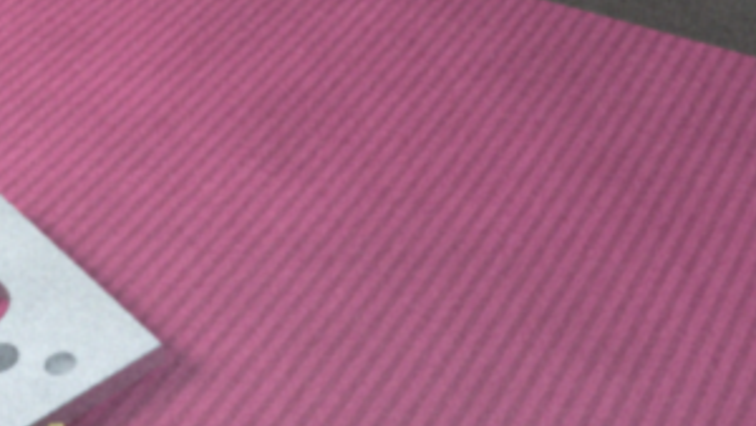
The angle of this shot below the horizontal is 42 degrees.
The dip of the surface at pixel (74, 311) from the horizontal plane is 0 degrees.
